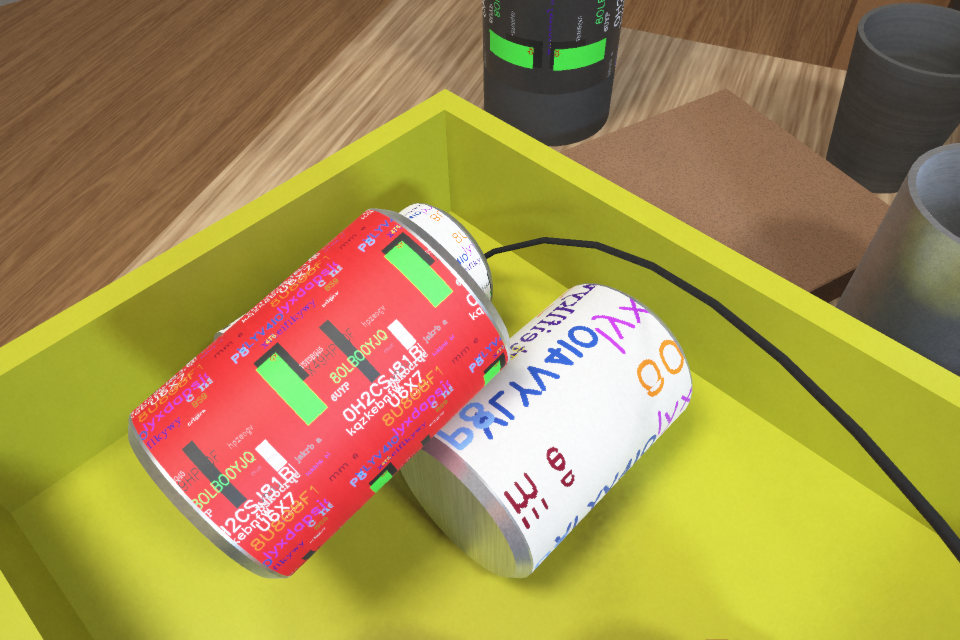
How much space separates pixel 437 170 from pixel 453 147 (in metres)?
0.017

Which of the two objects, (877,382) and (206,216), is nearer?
(877,382)

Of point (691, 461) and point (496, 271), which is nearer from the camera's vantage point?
point (691, 461)

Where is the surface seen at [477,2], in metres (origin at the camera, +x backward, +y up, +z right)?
(-0.620, 0.265, -0.002)

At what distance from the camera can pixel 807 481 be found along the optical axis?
1.092 feet

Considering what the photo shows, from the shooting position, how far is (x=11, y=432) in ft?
1.005

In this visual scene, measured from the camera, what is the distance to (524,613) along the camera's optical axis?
0.298m

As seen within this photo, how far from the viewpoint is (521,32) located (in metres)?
0.438

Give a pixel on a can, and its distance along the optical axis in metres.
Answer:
(320, 393), 0.219 metres

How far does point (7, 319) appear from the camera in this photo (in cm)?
156.7

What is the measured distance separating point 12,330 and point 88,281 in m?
0.178

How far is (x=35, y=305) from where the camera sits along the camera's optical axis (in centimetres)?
159.1

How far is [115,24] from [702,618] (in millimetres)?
2614

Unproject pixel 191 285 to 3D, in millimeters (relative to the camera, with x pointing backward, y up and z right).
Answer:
(-334, 16, -130)

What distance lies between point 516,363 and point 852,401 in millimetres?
143

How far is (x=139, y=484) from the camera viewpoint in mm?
337

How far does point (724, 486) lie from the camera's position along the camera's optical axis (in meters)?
0.332

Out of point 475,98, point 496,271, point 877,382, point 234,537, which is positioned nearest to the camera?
point 234,537
